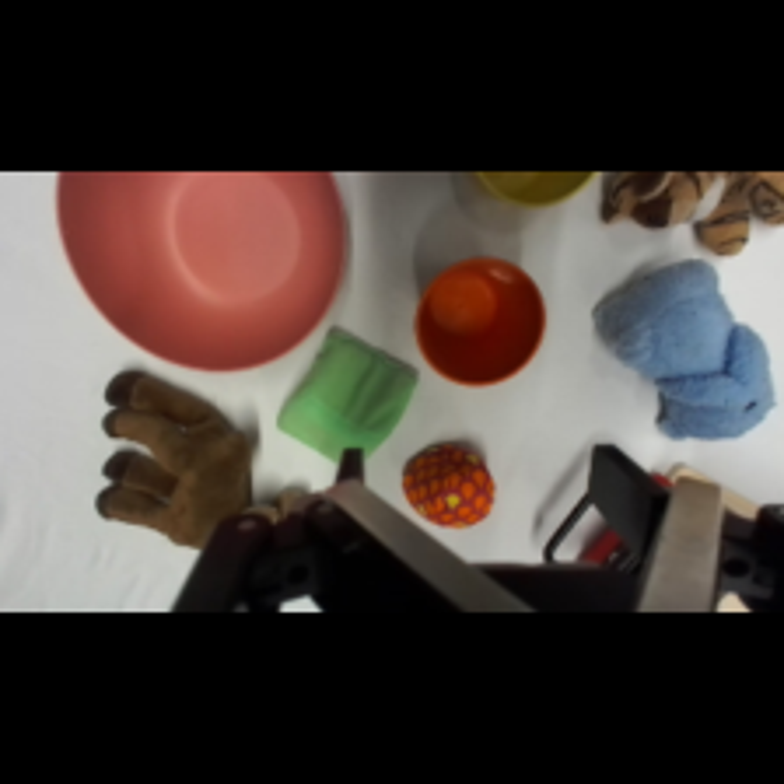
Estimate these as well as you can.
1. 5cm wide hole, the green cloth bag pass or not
No.
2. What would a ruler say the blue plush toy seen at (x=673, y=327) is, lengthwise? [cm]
My estimate is 13.9cm.
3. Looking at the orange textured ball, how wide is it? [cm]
About 7.3cm, judging by the image.
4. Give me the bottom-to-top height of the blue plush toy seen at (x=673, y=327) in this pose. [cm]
Its top is 6.7cm up.
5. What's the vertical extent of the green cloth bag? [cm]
It stands 5.0cm high.
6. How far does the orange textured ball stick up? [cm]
Its top is 5.5cm up.
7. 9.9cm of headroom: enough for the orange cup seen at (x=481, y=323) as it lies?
Yes.
